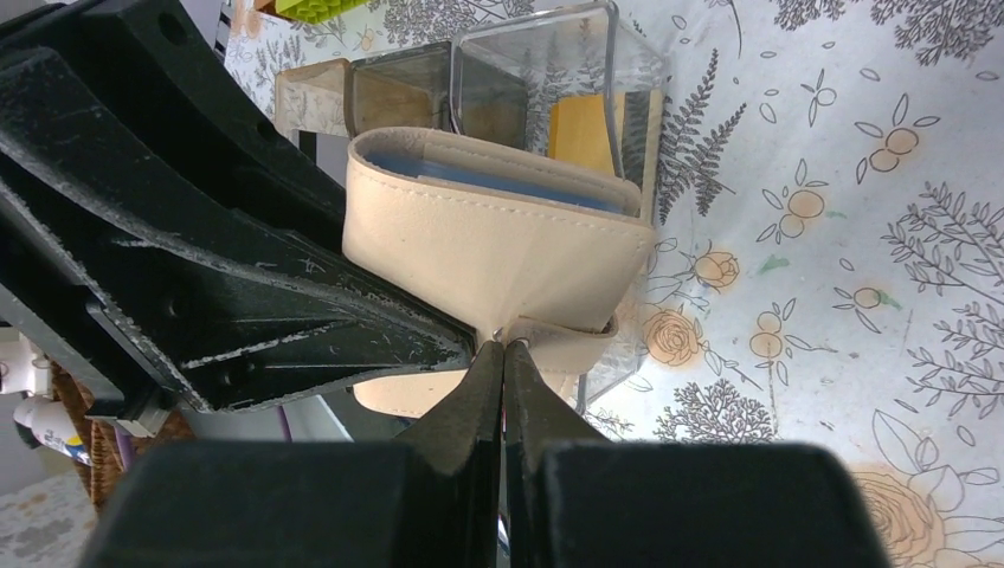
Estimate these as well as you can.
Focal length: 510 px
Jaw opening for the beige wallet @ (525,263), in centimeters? Roughly 4.9 cm.
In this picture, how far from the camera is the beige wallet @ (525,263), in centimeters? The beige wallet @ (525,263) sits about 12.7 cm away.
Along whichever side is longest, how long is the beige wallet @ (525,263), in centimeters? 7.8 cm.
